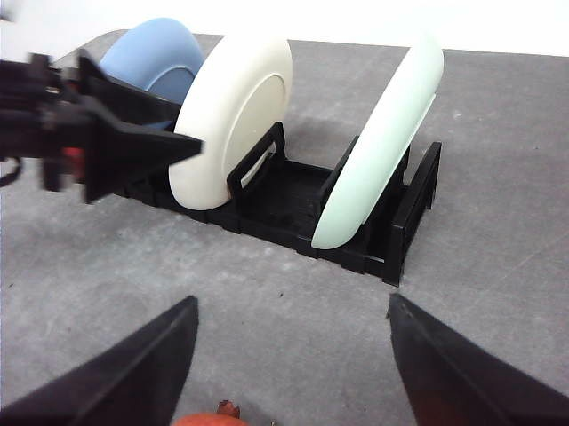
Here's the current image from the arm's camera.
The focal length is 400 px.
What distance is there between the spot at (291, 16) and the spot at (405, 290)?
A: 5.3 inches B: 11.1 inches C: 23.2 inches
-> C
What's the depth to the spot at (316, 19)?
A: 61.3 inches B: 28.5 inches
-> B
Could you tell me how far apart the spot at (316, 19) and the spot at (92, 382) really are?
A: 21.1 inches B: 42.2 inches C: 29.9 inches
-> C
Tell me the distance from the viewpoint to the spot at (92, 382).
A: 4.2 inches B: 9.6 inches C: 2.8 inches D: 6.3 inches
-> C
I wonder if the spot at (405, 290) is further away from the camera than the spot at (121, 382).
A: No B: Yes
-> B
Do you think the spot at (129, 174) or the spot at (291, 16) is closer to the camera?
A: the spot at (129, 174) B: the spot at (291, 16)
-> A
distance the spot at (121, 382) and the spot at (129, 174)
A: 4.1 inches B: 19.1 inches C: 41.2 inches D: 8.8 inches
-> D
